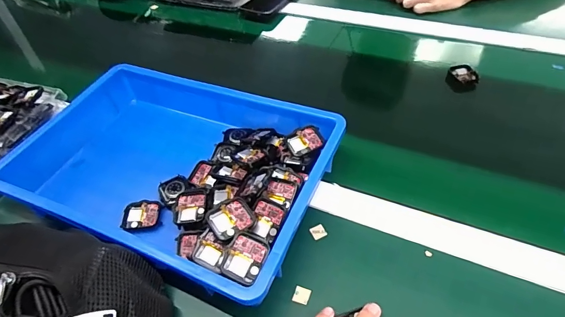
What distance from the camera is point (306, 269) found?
389mm

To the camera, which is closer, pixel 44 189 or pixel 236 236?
pixel 236 236

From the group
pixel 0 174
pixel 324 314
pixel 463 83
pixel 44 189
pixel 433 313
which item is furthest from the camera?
pixel 463 83

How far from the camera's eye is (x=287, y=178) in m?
0.409

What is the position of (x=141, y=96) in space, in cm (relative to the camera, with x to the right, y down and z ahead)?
(-22.8, -10.1, 59.2)

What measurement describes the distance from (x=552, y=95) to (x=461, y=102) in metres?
0.144

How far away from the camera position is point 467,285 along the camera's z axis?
15.15 inches

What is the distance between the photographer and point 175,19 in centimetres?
88.9

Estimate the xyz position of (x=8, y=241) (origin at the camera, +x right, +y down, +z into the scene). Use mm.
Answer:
(-277, 84, 369)

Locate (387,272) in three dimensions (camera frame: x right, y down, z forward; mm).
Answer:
(115, 126, 401)

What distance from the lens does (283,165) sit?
419 millimetres

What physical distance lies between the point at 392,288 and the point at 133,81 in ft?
1.563

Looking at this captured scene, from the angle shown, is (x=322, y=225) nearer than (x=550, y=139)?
Yes

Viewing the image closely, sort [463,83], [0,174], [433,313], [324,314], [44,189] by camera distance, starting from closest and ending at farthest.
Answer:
1. [324,314]
2. [433,313]
3. [0,174]
4. [44,189]
5. [463,83]

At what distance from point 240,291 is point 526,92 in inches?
23.29

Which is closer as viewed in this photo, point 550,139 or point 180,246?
point 180,246

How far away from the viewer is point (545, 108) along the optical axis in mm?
607

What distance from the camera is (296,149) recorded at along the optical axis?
433 mm

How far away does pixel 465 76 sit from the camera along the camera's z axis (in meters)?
0.583

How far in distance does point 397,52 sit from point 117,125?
2.268ft

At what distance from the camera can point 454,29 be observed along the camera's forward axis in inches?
26.87

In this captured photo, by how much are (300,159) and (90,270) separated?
0.239 m
